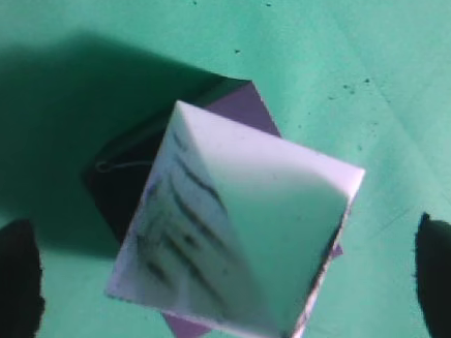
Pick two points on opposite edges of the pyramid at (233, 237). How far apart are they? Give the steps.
True size ≈ 4.9 cm
Endpoints: (200, 325), (272, 135)
Size in the image = √((272 - 200)² + (325 - 135)²) = 203 px
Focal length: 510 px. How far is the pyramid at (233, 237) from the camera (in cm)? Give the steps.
Depth = focal length · true size / size in the image = 510 · 4.9 / 203 = 12.3 cm
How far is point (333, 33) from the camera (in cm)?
22.9
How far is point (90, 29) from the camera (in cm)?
21.8
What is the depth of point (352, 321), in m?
0.236
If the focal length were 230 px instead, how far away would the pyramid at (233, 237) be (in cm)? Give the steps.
Depth = focal length · true size / size in the image = 230 · 4.9 / 203 = 5.6 cm
